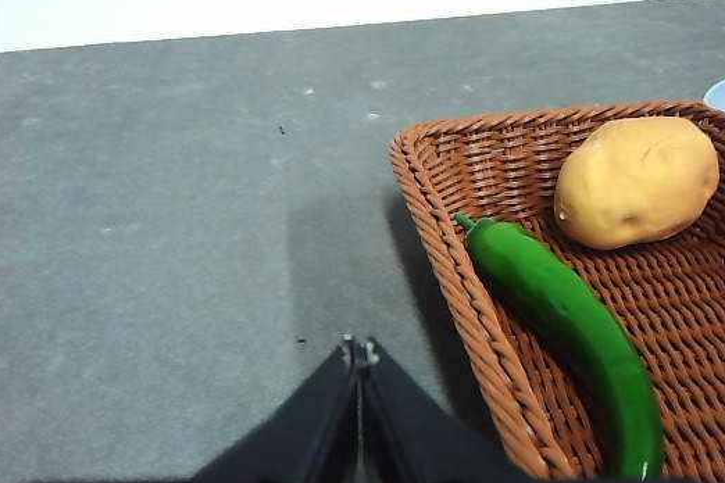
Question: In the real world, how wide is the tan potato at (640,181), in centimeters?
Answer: 8.2 cm

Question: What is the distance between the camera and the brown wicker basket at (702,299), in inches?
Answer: 11.9 in

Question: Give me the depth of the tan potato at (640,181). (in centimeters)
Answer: 29.9 cm

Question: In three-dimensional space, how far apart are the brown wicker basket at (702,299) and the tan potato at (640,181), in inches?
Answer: 2.5 in

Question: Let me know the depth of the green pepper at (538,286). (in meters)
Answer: 0.272 m

